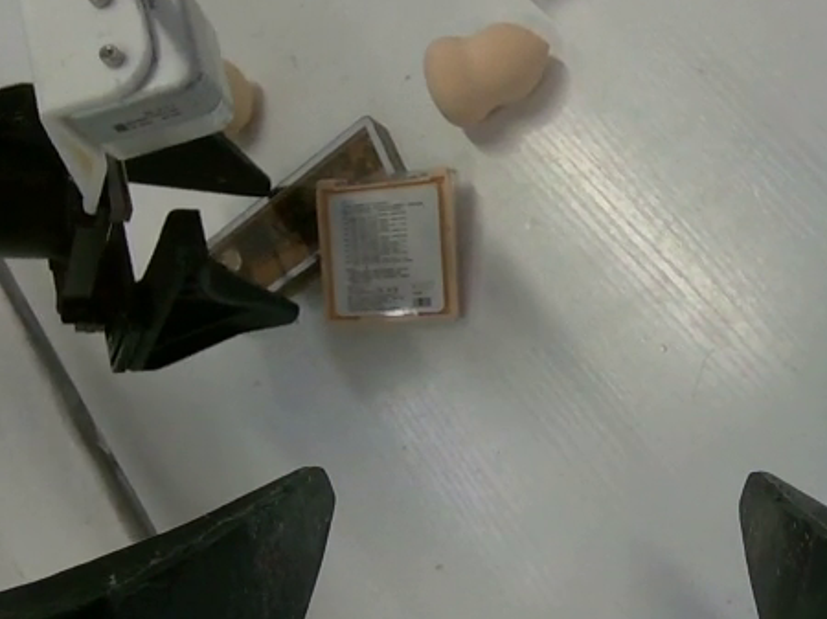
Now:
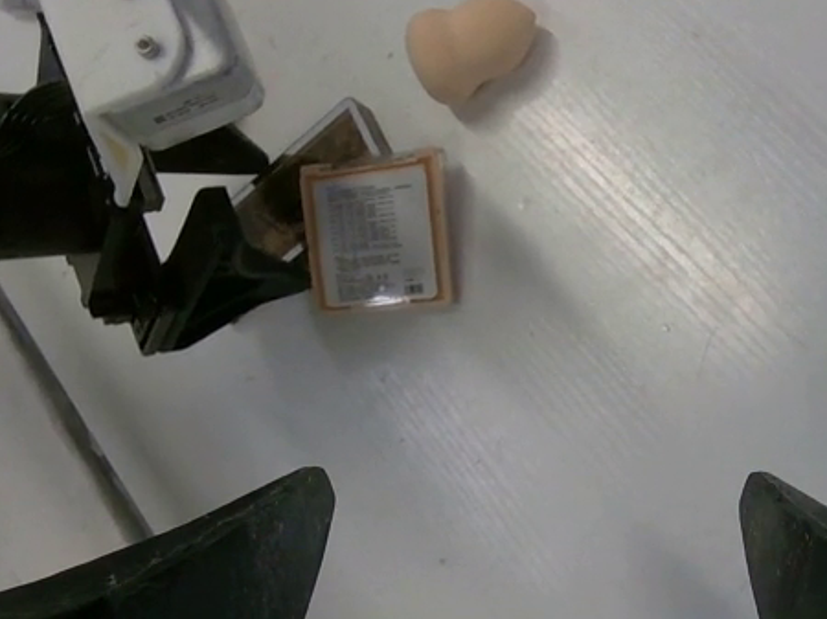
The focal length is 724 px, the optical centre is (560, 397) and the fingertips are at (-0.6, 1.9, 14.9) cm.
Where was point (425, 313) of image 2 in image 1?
[431, 326]
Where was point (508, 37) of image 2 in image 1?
[522, 66]
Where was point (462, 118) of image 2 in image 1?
[474, 140]
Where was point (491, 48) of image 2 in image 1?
[505, 75]
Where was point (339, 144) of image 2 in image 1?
[354, 160]
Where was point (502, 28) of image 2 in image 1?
[517, 57]
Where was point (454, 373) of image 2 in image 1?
[458, 386]
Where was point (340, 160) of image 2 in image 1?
[356, 176]
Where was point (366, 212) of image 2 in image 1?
[379, 226]
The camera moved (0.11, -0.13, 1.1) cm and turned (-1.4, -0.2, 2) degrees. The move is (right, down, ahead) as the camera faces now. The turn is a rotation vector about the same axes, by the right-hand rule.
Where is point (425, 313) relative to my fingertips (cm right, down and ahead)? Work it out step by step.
Same point in image 1: (431, 326)
Lens distortion: small
With the camera's turn undone = (431, 326) rotated by (1.4, 0.2, -2) degrees = (431, 313)
Parallax in x = 431 - 425 = 6 px, too small to triangulate
Depth ~ 33.9 cm
Right of the camera = (x - centre x) * depth / focal length = (425 - 560) * 33.9 / 724 = -6.3 cm
Down from the camera = (y - centre y) * depth / focal length = (313 - 397) * 33.9 / 724 = -3.9 cm
Offset = (right, down, depth) - fingertips = (-6.3, -3.9, 33.9) - (-0.6, 1.9, 14.9) = (-5.7, -5.8, 19.0) cm
Between the fingers? no
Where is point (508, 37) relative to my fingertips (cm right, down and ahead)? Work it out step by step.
Same point in image 1: (522, 66)
Lens distortion: small
With the camera's turn undone = (522, 66) rotated by (1.4, 0.2, -2) degrees = (512, 46)
Parallax in y = 46 - 37 = 9 px, too small to triangulate
Depth ~ 30.2 cm
Right of the camera = (x - centre x) * depth / focal length = (508 - 560) * 30.2 / 724 = -2.2 cm
Down from the camera = (y - centre y) * depth / focal length = (37 - 397) * 30.2 / 724 = -15.0 cm
Offset = (right, down, depth) - fingertips = (-2.2, -15.0, 30.2) - (-0.6, 1.9, 14.9) = (-1.6, -16.9, 15.3) cm
Between the fingers? no
